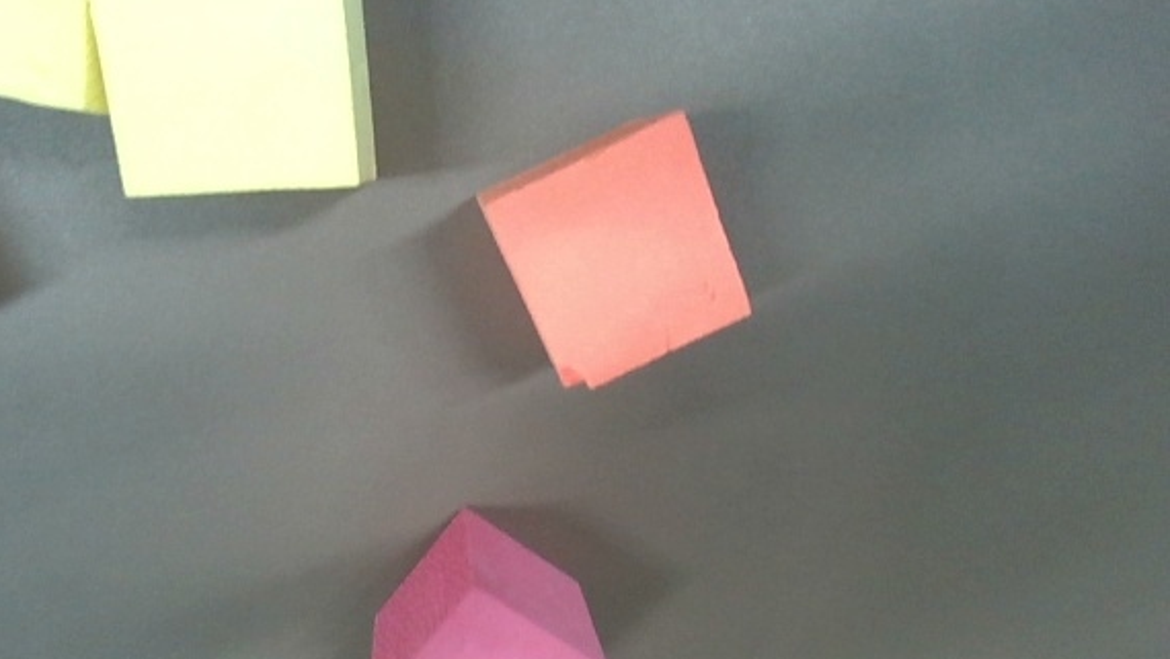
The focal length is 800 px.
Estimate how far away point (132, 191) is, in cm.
20.1
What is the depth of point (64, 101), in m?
0.197
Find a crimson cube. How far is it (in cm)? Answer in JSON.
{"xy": [487, 645], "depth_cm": 26.0}
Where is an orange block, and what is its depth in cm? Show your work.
Pixel: (616, 245)
Edge pixels: (577, 150), (670, 351)
Size in the image = sqrt((670 - 577)^2 + (351 - 150)^2) = 221 px
True size ≈ 6.3 cm
Distance = focal length * true size / size in the image = 800 * 6.3 / 221 = 22.8 cm
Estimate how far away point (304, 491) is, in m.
0.300
